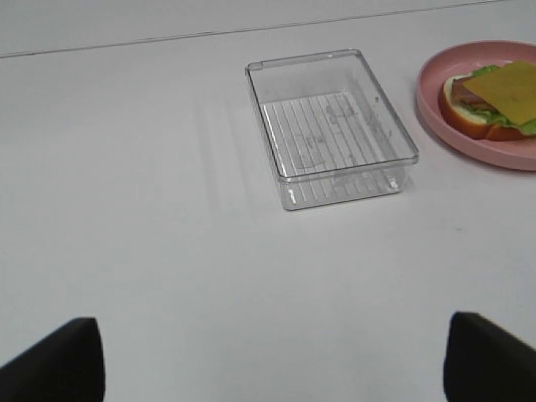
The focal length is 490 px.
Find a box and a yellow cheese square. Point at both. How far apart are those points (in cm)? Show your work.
Box: pixel (338, 143), depth ≈ 53.9 cm
Yellow cheese square: pixel (523, 92), depth ≈ 52.8 cm
Difference across the image ≈ 20.0 cm
Depth difference = 53.9 - 52.8 = 1.1 cm
Total distance = √(difference across the image² + depth difference²) = √(20.0² + 1.1²) = 20.0 cm
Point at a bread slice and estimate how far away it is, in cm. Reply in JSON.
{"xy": [472, 125], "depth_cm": 52.2}
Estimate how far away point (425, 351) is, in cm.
38.0
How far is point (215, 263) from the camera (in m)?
0.436
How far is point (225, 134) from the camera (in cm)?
55.2
